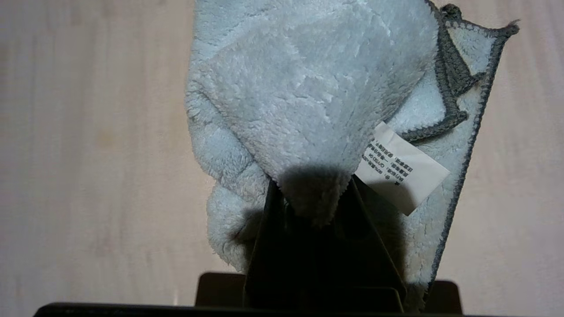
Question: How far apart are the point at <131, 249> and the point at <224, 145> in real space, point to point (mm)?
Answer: 69 millimetres

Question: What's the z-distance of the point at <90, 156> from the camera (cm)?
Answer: 14.2 centimetres

